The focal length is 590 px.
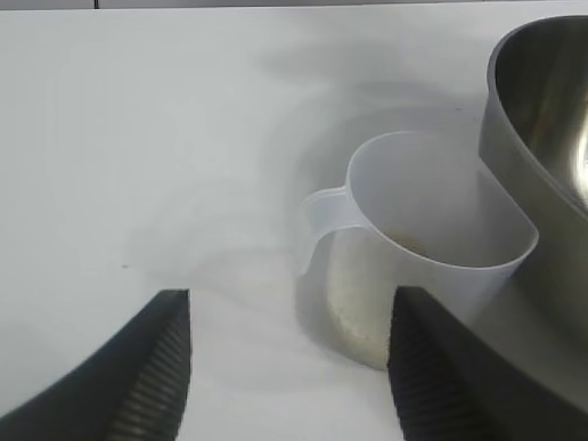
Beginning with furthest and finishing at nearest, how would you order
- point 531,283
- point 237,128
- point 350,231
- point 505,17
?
point 505,17 → point 237,128 → point 531,283 → point 350,231

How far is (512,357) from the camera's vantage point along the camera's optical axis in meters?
0.263

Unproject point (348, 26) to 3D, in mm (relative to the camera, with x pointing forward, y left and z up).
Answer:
(453, -42, 151)

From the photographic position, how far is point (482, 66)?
1.457ft

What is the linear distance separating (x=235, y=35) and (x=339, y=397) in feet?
0.903

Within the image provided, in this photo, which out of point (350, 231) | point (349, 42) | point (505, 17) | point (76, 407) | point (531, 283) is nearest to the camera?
point (76, 407)

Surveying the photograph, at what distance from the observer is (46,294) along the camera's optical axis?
24.2cm

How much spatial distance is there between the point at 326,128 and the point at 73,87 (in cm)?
15.0

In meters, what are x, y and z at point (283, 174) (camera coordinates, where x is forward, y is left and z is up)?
(0.318, 0.006, 0.025)

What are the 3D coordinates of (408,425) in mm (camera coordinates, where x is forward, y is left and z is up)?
(113, -21, -38)

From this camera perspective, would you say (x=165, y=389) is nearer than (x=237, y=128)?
Yes

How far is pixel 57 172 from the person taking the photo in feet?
0.951

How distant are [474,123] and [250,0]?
0.257 meters

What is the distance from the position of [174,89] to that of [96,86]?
1.78 inches

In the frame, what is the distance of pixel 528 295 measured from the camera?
0.276 m

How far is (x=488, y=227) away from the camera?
250 mm

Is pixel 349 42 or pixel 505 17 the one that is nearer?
pixel 349 42

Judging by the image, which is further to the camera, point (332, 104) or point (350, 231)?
point (332, 104)

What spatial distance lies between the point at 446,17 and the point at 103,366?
1.566ft

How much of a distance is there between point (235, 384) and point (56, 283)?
86 millimetres

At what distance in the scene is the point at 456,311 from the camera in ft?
0.679

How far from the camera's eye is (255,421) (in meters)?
0.222

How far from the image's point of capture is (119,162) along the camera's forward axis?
11.92 inches
